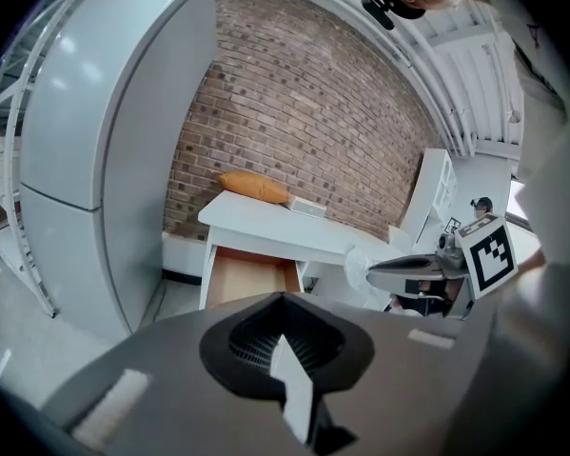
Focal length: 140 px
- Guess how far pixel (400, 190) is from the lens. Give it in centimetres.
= 132.7
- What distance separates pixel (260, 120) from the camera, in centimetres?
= 72.6
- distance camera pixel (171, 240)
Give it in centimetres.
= 78.8
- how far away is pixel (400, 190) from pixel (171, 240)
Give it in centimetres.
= 214.3
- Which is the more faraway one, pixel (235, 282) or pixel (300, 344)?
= pixel (235, 282)
